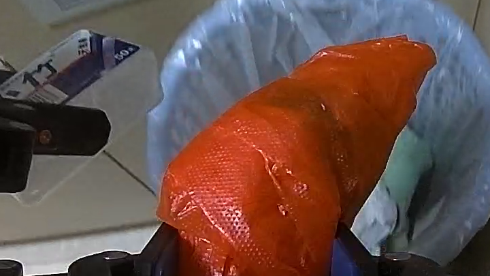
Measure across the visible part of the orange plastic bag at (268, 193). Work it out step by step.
Actual size ≈ 5.3 cm
Edges: (166, 171), (356, 212)
Apparent size = sqrt((356 - 166)^2 + (212 - 171)^2) = 194 px
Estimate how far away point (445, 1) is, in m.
0.394
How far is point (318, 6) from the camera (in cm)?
38.3
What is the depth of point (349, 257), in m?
0.108
